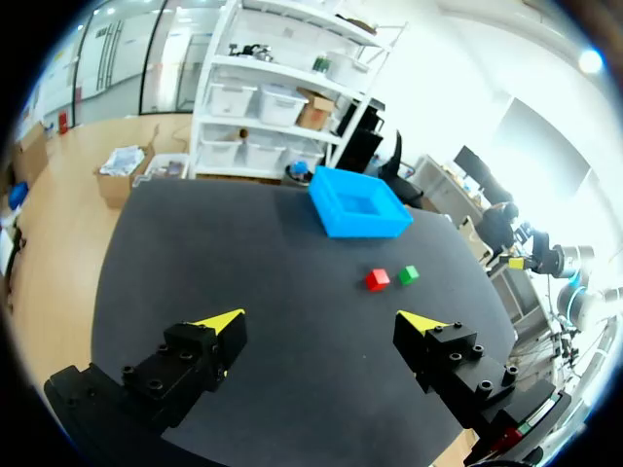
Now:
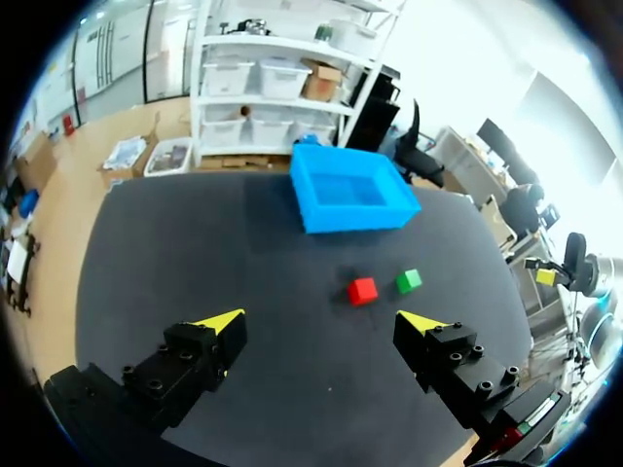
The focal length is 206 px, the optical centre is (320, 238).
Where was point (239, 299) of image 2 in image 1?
[284, 282]
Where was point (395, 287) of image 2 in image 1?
[398, 280]
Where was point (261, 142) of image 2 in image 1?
[254, 165]
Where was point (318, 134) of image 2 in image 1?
[308, 161]
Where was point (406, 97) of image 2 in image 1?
[389, 128]
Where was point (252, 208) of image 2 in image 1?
[282, 214]
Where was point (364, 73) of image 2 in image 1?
[353, 105]
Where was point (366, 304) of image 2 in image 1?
[381, 289]
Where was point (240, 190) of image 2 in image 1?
[269, 198]
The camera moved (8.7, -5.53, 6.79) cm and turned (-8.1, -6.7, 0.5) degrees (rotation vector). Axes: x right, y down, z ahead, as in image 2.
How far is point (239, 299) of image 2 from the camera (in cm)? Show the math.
Match in image 1: (284, 282)
Lens distortion: too large to triangulate
Depth ≈ 24.6 cm
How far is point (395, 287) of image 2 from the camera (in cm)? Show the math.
Match in image 1: (398, 280)
Lens distortion: small
Without the rotation = (398, 280) rotated by (8.1, 6.7, -0.5) degrees = (425, 251)
Disparity in y = 251 - 287 = -36 px
Pixels from centre = 251 - 238 = 13 px
Depth = (focal length × move down - pixels from centre × move ahead) / disparity = (206 × (-5.53) - 13 × 6.79) / (-36) = (-1139.18 - 88.27) / (-36) = -1227.45 / (-36) = 34.1 cm
